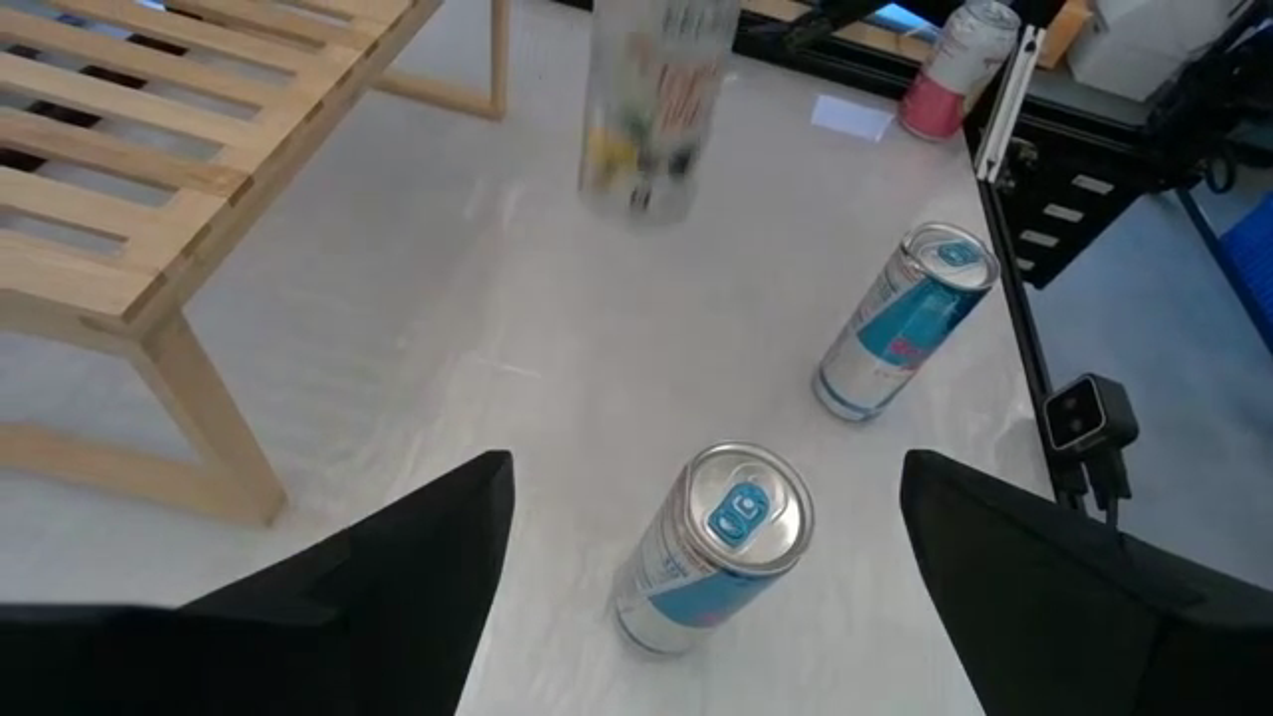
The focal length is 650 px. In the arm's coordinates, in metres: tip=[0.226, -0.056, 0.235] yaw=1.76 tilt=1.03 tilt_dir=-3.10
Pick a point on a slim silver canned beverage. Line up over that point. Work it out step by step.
Slim silver canned beverage: pixel (723, 543)
Going straight down, the gripper lands: below the picture
Error right in the picture ≈ 0.043 m
Error up in the picture ≈ 0.035 m
Picture right, in the arm's axes = (cos(yaw), sin(yaw)) = (cos(1.76), sin(1.76)) = (-0.188, 0.982)
Picture up, in the arm's axes = (-sin(yaw), cos(yaw)) = (-0.982, -0.188)
Move = error right × picture right + error up × picture up = 0.043 × (-0.188, 0.982) + 0.035 × (-0.982, -0.188) = (-0.042, 0.036) m
New position = tip + move = (0.226, -0.056) + (-0.042, 0.036) = (0.184, -0.020) m
Distance to move = √((-0.042)² + 0.036²) = 0.055 m
Lined up before moving (within 0.02 m)? 0.055 ≥ 0.02, so no
